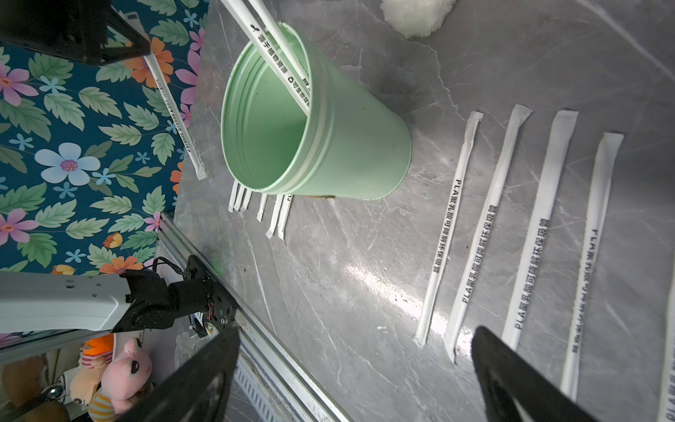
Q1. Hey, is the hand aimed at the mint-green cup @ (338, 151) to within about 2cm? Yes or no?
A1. no

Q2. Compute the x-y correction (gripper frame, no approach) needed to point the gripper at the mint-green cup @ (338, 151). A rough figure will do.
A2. To line the gripper up with the mint-green cup @ (338, 151) in its own frame, it should move 1cm left and 5cm up.

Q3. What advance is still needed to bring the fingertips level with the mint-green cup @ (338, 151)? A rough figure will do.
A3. Only counting the approach direction, the mint-green cup @ (338, 151) is forward of the fingertip plane by 10cm.

